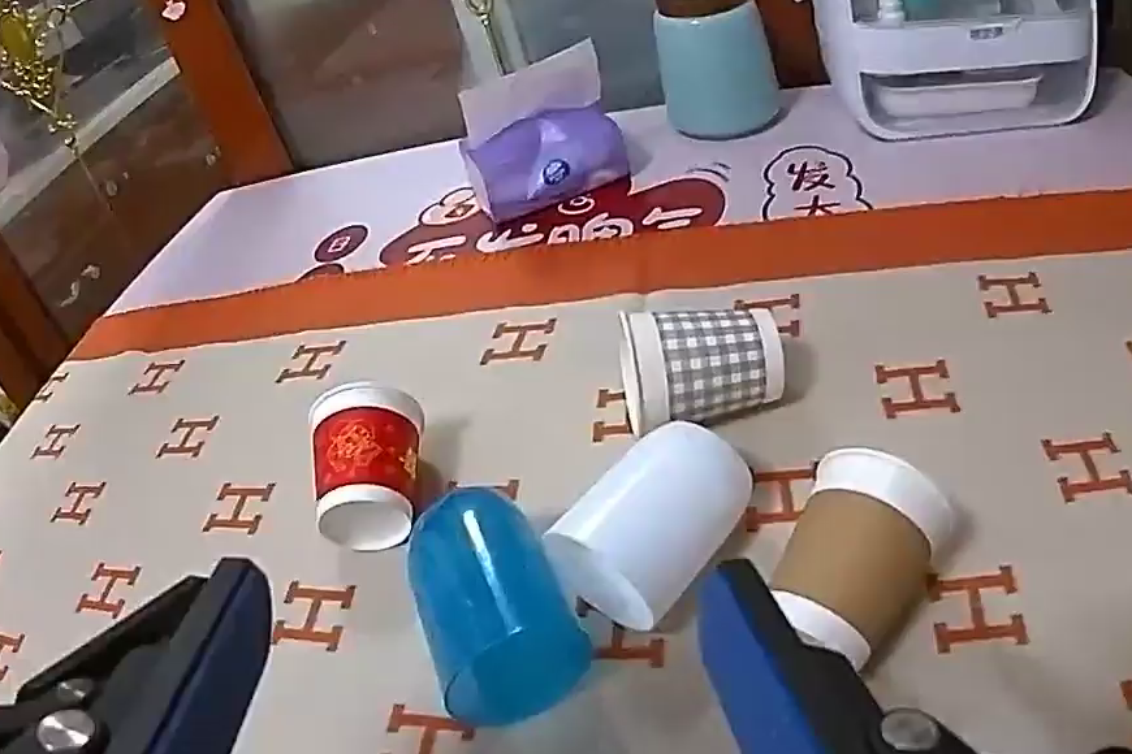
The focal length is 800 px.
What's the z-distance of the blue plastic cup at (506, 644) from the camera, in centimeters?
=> 31 cm
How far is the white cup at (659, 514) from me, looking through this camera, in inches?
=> 14 in
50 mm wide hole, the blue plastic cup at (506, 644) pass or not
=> nope
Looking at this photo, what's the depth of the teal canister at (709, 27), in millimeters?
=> 647 mm
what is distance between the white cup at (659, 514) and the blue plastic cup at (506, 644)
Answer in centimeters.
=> 9 cm
